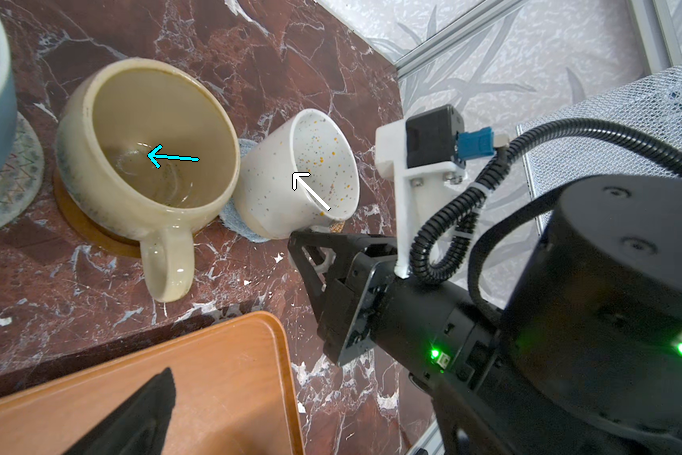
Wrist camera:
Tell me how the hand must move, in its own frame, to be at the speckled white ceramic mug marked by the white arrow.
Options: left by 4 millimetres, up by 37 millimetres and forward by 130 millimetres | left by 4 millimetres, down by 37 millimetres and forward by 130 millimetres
left by 4 millimetres, up by 37 millimetres and forward by 130 millimetres
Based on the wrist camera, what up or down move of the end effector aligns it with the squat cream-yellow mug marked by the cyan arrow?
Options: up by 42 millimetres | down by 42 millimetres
up by 42 millimetres
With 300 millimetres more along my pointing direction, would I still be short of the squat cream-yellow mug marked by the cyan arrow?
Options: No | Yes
No
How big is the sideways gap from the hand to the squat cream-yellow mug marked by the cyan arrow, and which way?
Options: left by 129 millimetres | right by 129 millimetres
left by 129 millimetres
